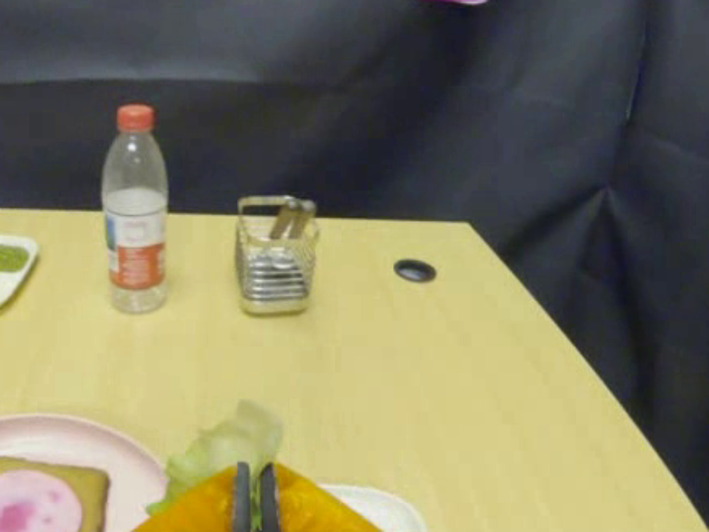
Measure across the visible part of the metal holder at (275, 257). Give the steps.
Real size ≈ 9.0 cm
Edge pixels: (234, 256), (316, 256)
Apparent size = 316 - 234 = 82 px
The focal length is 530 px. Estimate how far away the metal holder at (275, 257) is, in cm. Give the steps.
Distance from the camera = focal length * real size / apparent size = 530 * 9.0 / 82 = 58.2 cm
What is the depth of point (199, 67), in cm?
78.4
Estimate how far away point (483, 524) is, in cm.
31.3
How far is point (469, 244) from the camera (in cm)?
74.0
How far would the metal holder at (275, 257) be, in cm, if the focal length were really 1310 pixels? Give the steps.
Distance from the camera = focal length * real size / apparent size = 1310 * 9.0 / 82 = 143.8 cm
